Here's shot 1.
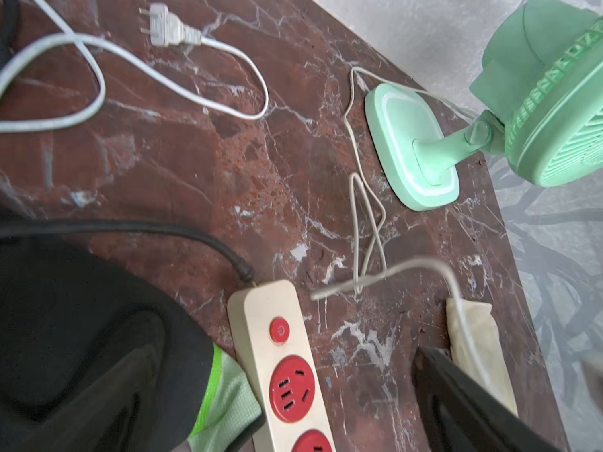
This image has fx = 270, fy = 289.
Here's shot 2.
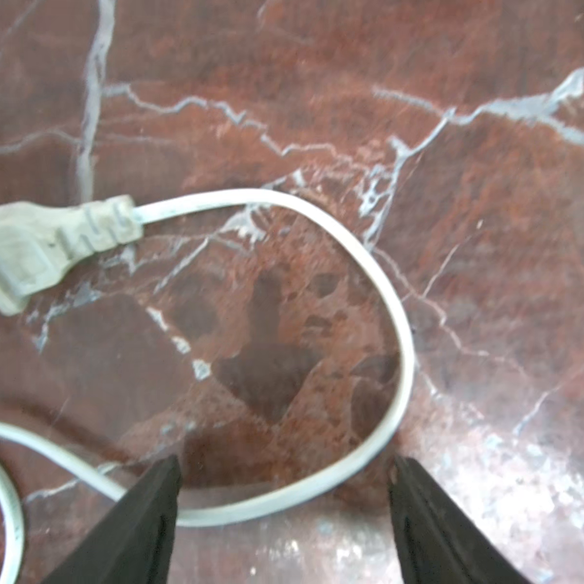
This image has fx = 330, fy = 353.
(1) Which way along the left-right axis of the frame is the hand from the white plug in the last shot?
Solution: Right
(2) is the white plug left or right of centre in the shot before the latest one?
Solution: Left
